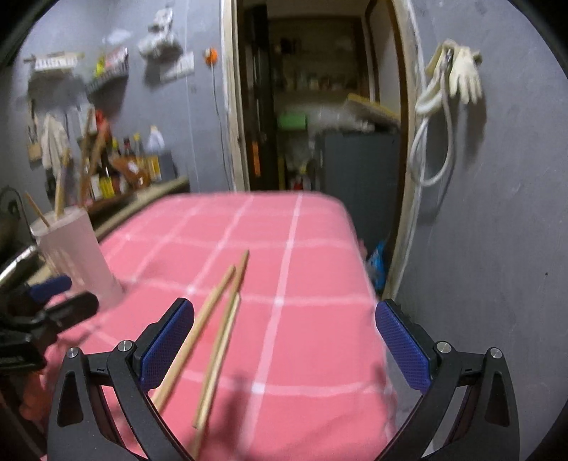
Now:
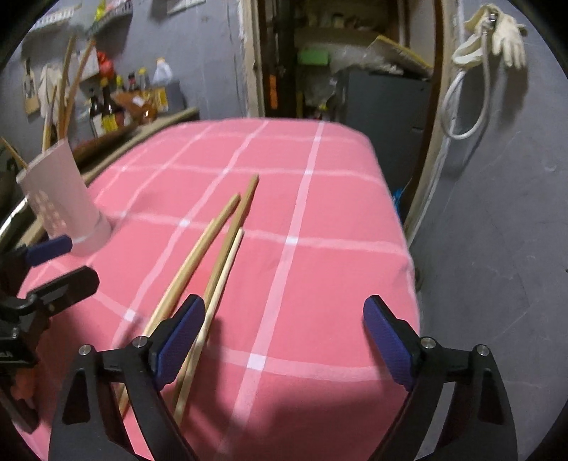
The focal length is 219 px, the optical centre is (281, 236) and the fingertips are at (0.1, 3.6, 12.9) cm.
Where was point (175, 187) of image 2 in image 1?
[178, 258]
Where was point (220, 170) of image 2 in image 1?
[216, 243]
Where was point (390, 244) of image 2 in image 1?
[359, 297]
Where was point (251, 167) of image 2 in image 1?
[242, 241]
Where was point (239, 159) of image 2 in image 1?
[231, 234]
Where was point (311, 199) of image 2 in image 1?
[293, 266]
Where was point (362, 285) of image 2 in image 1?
[339, 329]
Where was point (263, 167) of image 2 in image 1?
[252, 241]
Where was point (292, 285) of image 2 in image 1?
[281, 335]
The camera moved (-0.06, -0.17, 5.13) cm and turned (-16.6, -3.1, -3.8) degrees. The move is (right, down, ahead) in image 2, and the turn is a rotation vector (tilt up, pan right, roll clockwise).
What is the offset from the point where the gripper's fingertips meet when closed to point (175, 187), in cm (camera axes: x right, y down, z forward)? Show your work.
Match in image 1: (178, 258)
Lens distortion: too large to triangulate
Depth: about 24.6 cm
Right of the camera: about -13.4 cm
Down from the camera: about -6.2 cm
Offset = (right, down, depth) - fingertips = (-13.4, -6.2, 24.6) - (0.1, 3.6, 12.9) = (-13.5, -9.8, 11.7) cm
Would closing now pinch that exact spot? no
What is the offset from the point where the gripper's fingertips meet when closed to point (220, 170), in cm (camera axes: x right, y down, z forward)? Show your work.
Match in image 1: (216, 243)
Lens distortion: small
With the camera's turn undone = (216, 243) rotated by (16.6, 3.1, 3.8) degrees = (228, 175)
Disparity in x = 228 - 220 = 8 px, too small to triangulate
Depth: about 26.7 cm
Right of the camera: about -8.0 cm
Down from the camera: about -8.7 cm
Offset = (right, down, depth) - fingertips = (-8.0, -8.7, 26.7) - (0.1, 3.6, 12.9) = (-8.1, -12.3, 13.8) cm
Would closing now pinch that exact spot? no
